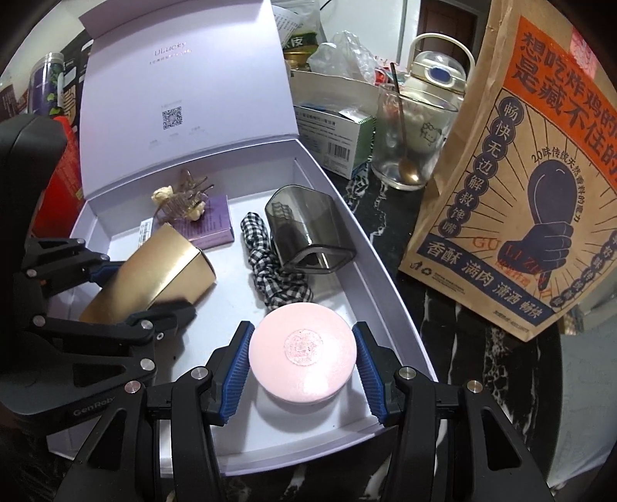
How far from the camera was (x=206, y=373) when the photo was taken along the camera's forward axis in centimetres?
7.3

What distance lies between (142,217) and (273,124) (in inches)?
6.20

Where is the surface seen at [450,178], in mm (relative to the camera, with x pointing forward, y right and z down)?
(109, 82, -48)

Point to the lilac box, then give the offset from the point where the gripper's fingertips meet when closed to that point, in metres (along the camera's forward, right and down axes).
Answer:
(386, 293), offset (-0.015, 0.040, -0.021)

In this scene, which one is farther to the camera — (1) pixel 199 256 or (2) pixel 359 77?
(2) pixel 359 77

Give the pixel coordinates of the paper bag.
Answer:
(513, 185)

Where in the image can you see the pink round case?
(303, 353)

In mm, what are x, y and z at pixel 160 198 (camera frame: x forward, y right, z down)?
(161, -116, -52)

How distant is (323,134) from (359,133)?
0.043 meters

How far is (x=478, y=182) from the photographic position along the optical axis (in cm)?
9.9

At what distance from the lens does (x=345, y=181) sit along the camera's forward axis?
25.1 centimetres

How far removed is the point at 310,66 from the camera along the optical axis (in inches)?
9.25

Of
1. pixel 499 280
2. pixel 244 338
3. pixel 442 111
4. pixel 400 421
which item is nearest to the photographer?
pixel 400 421

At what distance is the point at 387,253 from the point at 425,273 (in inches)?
1.59

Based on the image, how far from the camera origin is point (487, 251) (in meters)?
0.121

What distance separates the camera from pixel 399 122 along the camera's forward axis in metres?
0.191

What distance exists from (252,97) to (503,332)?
0.307m

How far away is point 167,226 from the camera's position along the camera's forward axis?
149 mm

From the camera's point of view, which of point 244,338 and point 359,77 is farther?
point 359,77

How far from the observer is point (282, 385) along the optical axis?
0.091 m
